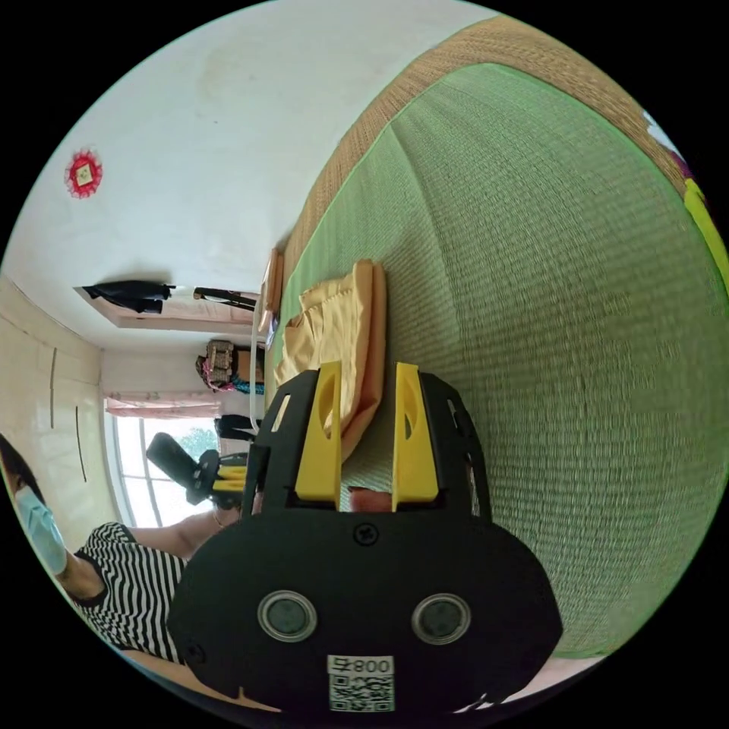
Q1. Camera distance of the point at [241, 301]?
A1. The point at [241, 301] has a depth from the camera of 1.73 m.

Q2. What's the distance to the point at [233, 357] from the camera position?
A2. The photo places the point at [233, 357] at a depth of 3.01 m.

Q3. Are the camera and the point at [311, 303] less than 0.44 m apart? Return a boolean.
A3. False

Q4. How far does the camera sit from the point at [197, 433]?
A4. The z-distance from the camera to the point at [197, 433] is 3.31 m.

